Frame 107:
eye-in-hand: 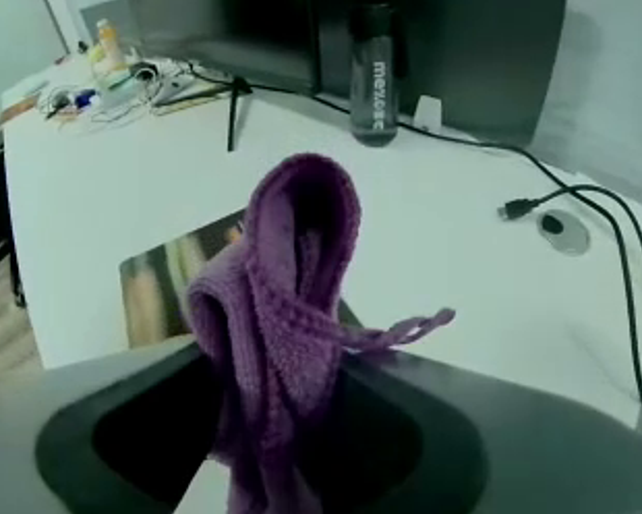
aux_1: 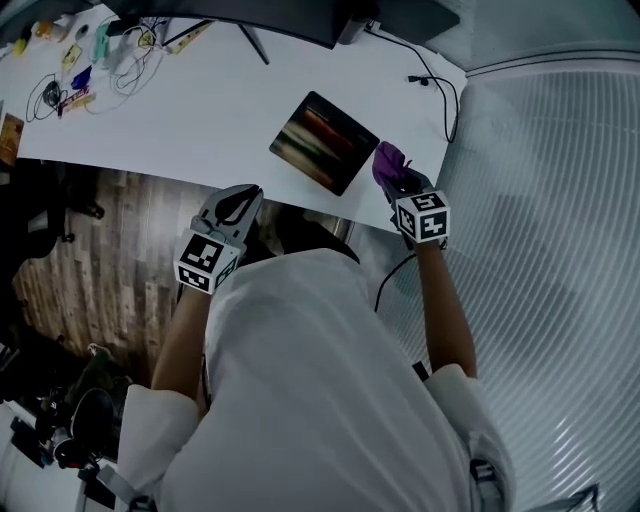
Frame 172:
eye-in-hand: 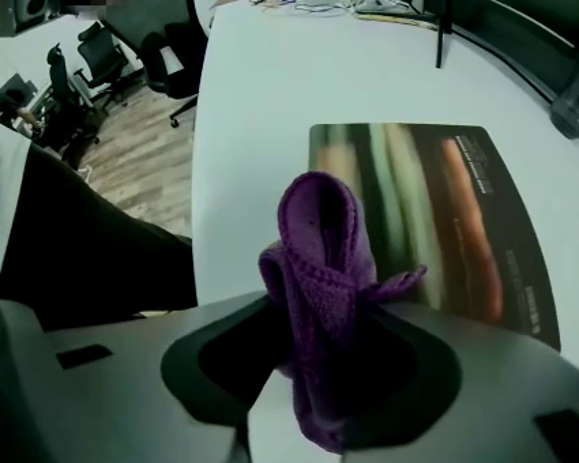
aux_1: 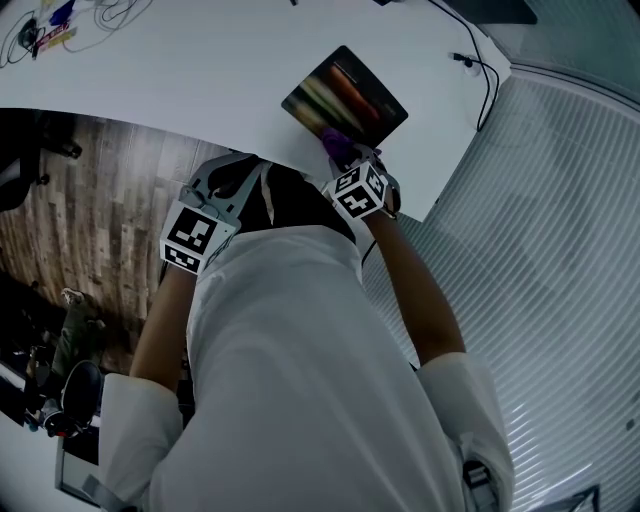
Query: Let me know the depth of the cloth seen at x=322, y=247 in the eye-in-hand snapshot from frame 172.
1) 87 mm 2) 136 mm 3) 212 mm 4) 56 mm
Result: 1
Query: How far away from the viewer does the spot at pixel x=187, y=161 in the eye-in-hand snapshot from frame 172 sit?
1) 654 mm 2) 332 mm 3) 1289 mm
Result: 3
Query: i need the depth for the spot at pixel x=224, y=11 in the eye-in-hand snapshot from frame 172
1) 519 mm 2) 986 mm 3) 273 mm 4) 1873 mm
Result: 1
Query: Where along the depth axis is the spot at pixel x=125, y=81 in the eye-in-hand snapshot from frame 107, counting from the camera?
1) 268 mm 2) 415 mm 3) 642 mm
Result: 3
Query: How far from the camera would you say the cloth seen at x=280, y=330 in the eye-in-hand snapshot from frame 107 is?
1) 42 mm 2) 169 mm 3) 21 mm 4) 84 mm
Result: 4
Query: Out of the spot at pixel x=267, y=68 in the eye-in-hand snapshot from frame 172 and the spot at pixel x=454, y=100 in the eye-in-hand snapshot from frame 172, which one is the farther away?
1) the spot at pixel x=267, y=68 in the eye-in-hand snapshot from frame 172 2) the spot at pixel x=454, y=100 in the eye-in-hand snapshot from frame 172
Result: 1
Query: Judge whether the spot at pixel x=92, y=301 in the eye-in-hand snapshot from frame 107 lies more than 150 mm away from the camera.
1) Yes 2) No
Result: 1
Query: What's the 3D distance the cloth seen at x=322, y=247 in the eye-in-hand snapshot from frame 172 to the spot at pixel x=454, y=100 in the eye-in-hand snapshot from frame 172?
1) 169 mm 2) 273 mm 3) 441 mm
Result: 2
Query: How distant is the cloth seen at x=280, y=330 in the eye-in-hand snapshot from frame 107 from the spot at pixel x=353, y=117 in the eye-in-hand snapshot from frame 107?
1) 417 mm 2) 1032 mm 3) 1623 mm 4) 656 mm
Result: 1
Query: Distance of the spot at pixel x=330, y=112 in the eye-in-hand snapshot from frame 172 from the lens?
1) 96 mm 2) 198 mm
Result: 2
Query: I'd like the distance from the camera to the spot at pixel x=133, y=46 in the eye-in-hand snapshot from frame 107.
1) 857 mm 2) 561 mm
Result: 1
